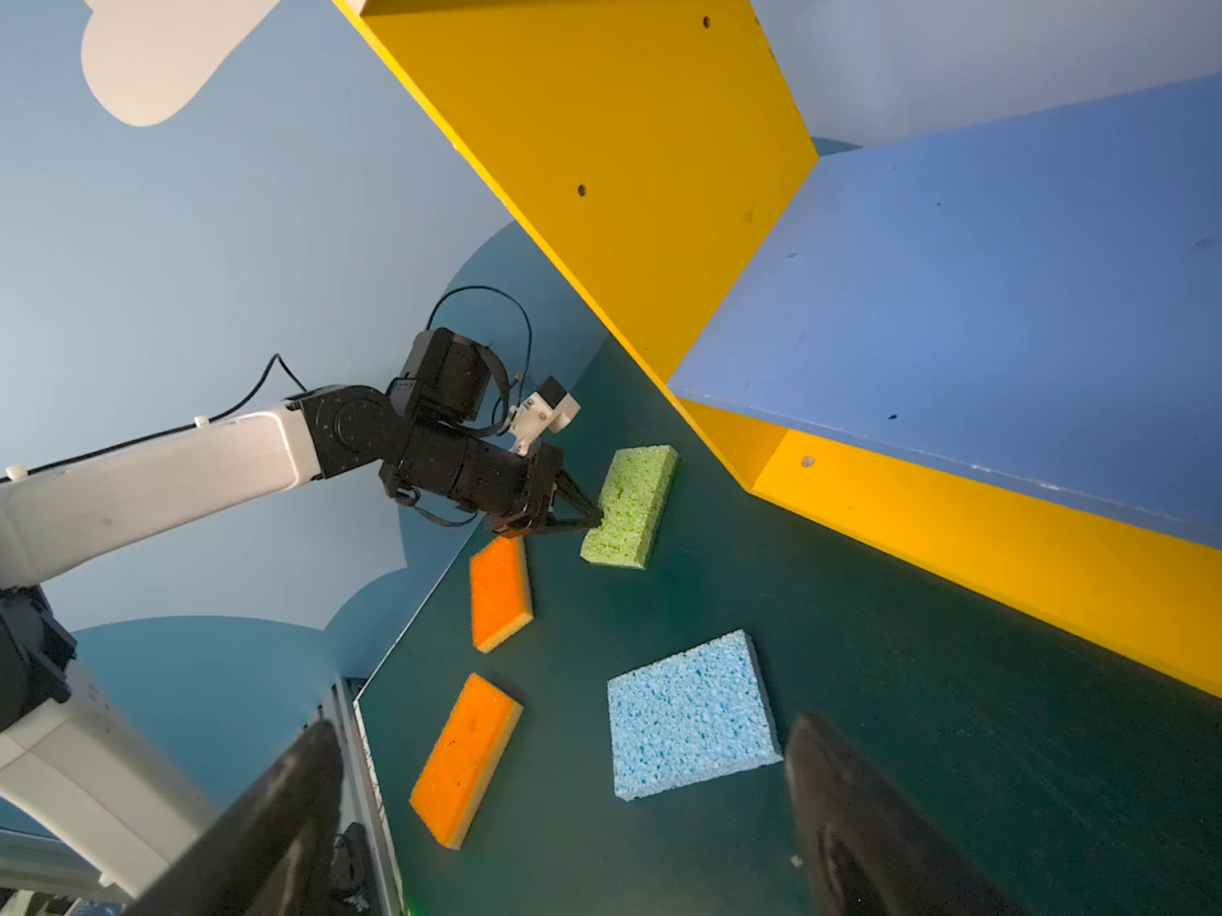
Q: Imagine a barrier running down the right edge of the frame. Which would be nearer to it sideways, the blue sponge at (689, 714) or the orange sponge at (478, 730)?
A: The blue sponge.
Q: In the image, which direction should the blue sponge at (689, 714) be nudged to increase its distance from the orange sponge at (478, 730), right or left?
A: Right.
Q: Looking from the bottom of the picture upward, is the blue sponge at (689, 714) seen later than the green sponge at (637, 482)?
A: No.
